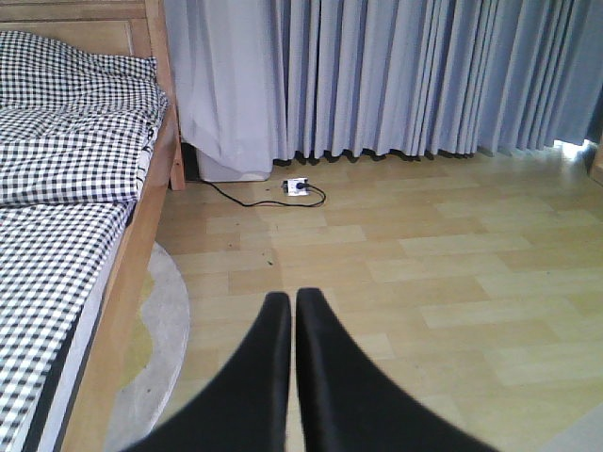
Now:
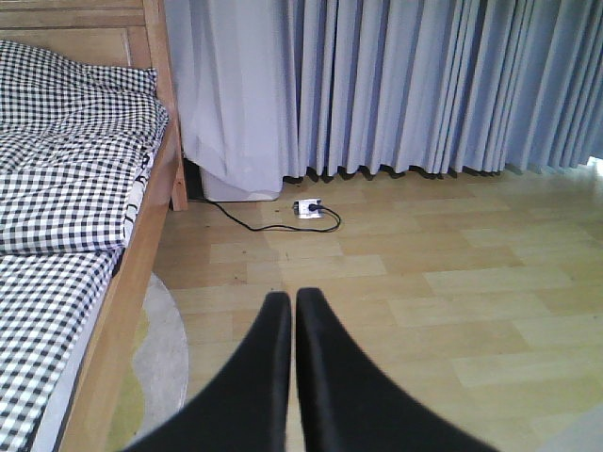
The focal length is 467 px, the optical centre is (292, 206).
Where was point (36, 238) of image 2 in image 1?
[63, 190]
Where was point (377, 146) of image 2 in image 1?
[359, 131]
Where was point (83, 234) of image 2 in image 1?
[103, 186]
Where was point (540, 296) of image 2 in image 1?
[501, 256]
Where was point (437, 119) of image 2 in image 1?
[414, 105]
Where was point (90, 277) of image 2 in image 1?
[110, 221]
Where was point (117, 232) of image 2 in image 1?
[131, 185]
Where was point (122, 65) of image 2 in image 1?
[125, 54]
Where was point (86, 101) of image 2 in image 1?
[94, 85]
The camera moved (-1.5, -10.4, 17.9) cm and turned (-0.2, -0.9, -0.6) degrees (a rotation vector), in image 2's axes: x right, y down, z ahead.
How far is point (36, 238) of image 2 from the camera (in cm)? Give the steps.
Match in image 1: (63, 190)
Lens distortion: small
Without the rotation = (63, 190) rotated by (0.2, 0.9, 0.6) degrees = (72, 186)
Disparity in y = 186 - 238 = -52 px
Pixels from centre = 186 - 206 = -20 px
Depth = (focal length * move down - pixels from centre * move ahead) / disparity = (467 * (-10.4) - (-20) * 17.9) / (-52) = (-4856.8 - (-358)) / (-52) = -4498.8 / (-52) = 86.5 cm
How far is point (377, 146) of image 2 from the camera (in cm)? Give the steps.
Match in image 1: (359, 131)
Lens distortion: small
Without the rotation = (359, 131) rotated by (0.2, 0.9, 0.6) degrees = (367, 130)
Disparity in y = 130 - 146 = -16 px
Pixels from centre = 130 - 206 = -76 px
Depth = (focal length * move down - pixels from centre * move ahead) / disparity = (467 * (-10.4) - (-76) * 17.9) / (-16) = (-4856.8 - (-1360.4)) / (-16) = -3496.4 / (-16) = 218.5 cm
